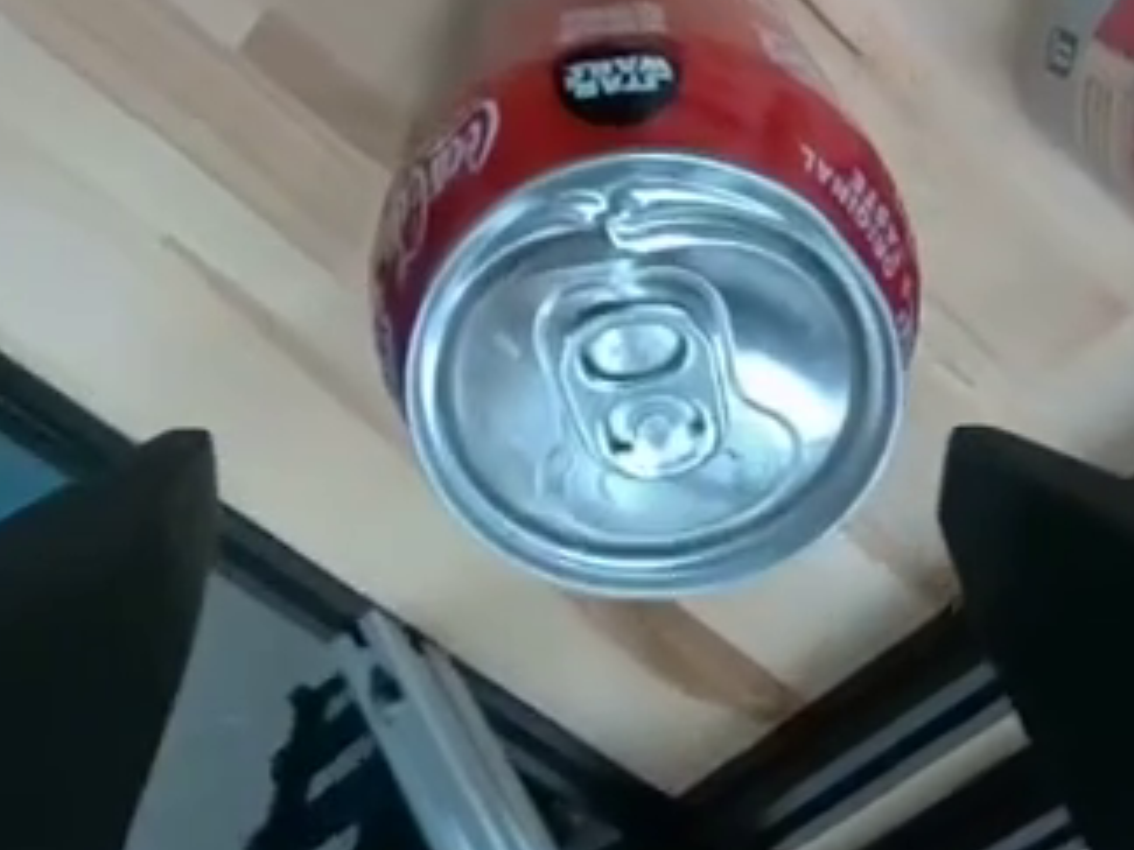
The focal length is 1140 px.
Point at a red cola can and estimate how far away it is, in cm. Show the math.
Position in the image: (649, 250)
Edges: (385, 372), (861, 134)
Apparent size = sqrt((861 - 385)^2 + (372 - 134)^2) = 532 px
Actual size ≈ 5.6 cm
Depth = focal length * actual size / apparent size = 1140 * 5.6 / 532 = 12.0 cm
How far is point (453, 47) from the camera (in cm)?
22.8
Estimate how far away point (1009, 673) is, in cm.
9.7
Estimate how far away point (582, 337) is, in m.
0.118
